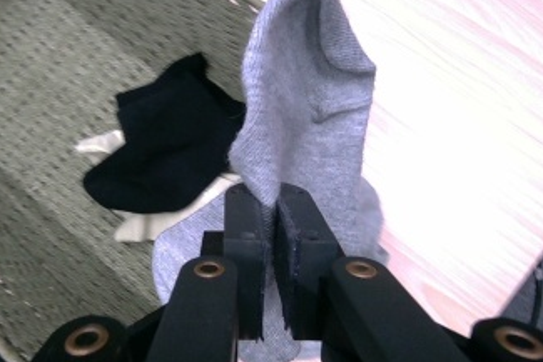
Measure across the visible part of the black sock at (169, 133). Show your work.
True size ~ 14.6 cm
Opposite edges: (97, 202), (218, 87)
Size in pixels = sqrt((218 - 97)**2 + (202 - 87)**2) = 167 px
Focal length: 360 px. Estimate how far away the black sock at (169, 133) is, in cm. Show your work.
Distance = focal length * true size / size in pixels = 360 * 14.6 / 167 = 31.5 cm
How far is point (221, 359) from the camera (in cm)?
5.0
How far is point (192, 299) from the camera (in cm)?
6.3
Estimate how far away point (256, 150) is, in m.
0.103
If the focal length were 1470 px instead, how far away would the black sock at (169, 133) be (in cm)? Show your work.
Distance = focal length * true size / size in pixels = 1470 * 14.6 / 167 = 128.5 cm
